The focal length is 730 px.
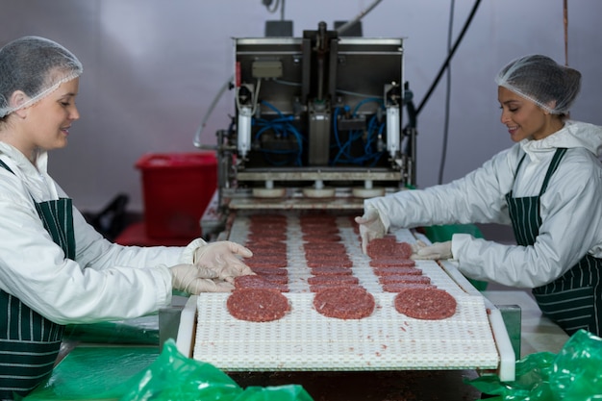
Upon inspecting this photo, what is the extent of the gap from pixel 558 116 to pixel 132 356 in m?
2.06

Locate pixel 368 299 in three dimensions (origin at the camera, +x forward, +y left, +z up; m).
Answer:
(2.39, -0.22, -0.32)

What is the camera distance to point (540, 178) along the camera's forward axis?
3172 millimetres

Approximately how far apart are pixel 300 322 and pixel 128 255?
0.91 m

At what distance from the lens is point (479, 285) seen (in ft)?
12.9

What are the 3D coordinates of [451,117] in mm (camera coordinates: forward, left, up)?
(6898, -1413, 776)

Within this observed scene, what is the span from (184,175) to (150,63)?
4.37 feet

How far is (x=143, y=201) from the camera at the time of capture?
6.75m

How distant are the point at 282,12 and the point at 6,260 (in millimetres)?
3266

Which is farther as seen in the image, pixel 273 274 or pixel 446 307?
pixel 273 274

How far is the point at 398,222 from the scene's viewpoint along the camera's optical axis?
11.5 ft

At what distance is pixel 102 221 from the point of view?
7004 mm

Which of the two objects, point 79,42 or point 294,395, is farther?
point 79,42

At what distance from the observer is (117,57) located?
713cm

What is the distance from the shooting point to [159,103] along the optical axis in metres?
7.16

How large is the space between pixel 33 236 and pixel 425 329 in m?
1.22

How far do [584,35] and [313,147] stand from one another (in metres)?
3.48

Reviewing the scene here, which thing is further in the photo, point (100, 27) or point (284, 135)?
point (100, 27)

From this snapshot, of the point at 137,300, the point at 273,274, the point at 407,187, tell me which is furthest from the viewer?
the point at 407,187

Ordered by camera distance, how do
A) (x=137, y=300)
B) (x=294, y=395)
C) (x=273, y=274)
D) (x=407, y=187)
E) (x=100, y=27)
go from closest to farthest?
(x=294, y=395) → (x=137, y=300) → (x=273, y=274) → (x=407, y=187) → (x=100, y=27)

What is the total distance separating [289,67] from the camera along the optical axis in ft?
13.6

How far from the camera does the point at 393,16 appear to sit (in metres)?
6.70

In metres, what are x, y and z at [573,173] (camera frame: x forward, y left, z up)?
(3.00, -1.11, 0.11)
